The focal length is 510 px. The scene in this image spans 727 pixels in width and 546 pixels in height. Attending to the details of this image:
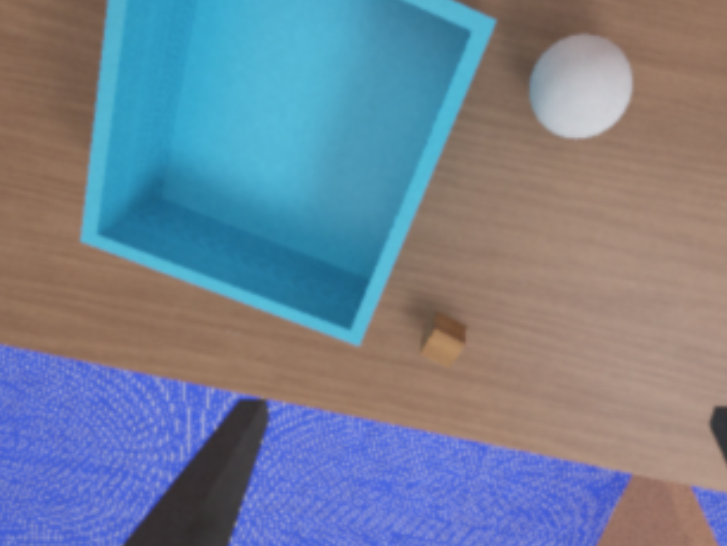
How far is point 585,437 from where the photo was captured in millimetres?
318

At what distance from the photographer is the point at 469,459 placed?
150.6 centimetres

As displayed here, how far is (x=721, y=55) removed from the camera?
0.681ft

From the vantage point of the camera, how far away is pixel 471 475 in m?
1.534

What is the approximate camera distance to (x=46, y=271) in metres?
0.337

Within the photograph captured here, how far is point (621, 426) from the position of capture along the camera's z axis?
0.308 meters

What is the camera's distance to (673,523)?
1.167m

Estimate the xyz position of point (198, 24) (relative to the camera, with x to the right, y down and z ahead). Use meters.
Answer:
(-0.075, -0.117, 0.249)

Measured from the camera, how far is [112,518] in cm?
191.1

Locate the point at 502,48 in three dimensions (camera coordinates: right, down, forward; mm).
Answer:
(66, -104, 227)
